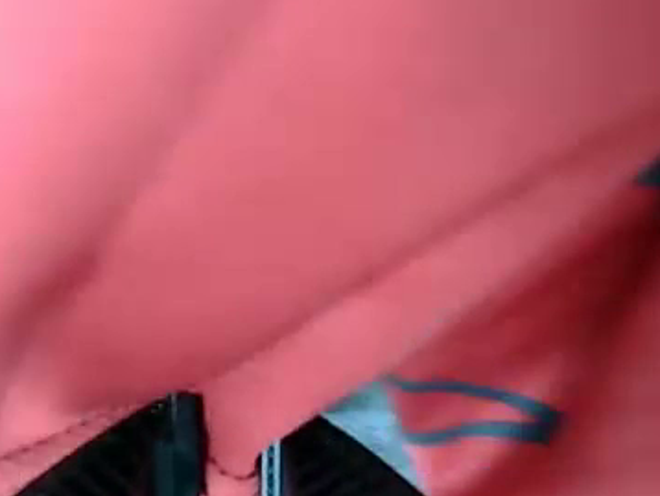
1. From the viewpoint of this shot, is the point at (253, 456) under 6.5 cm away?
no
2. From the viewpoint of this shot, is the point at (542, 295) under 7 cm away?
no
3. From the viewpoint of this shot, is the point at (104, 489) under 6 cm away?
no
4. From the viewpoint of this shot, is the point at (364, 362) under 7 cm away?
no
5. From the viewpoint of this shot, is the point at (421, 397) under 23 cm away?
yes
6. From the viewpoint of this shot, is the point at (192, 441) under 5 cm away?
no
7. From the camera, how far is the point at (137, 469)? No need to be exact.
11 cm
